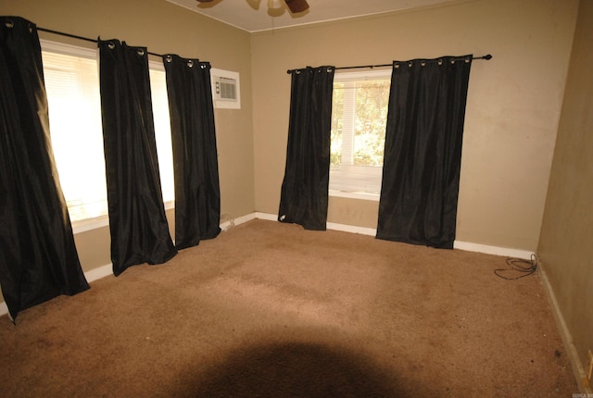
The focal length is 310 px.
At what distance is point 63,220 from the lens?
2.45 m

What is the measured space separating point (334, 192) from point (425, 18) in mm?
2198

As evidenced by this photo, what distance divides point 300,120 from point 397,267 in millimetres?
2145

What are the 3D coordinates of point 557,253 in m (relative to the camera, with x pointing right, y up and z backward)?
(2.05, -0.43, -2.47)

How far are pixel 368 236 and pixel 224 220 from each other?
6.19 feet

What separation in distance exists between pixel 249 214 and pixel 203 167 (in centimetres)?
128

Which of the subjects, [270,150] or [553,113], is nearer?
[553,113]

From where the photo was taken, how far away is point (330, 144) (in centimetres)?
399

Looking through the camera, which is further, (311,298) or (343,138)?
(343,138)

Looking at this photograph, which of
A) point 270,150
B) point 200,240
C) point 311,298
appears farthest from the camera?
point 270,150

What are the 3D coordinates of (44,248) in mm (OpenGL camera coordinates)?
(-1904, -375, -2379)

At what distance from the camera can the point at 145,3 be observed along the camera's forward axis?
9.70 feet

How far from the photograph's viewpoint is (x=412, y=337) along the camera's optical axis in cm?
206

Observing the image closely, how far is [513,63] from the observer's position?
3.04 meters

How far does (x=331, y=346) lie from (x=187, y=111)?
274 centimetres

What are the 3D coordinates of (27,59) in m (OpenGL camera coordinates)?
(-1.85, 0.96, -2.16)

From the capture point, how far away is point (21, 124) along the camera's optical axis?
7.23 feet

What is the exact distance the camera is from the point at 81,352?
6.31 feet

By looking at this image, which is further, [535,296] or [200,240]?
[200,240]

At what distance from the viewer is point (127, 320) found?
223cm

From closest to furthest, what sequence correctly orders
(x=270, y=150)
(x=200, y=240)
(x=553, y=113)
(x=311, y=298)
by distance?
(x=311, y=298)
(x=553, y=113)
(x=200, y=240)
(x=270, y=150)

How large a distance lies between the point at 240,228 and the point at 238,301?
190cm

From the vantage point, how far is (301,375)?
1741mm
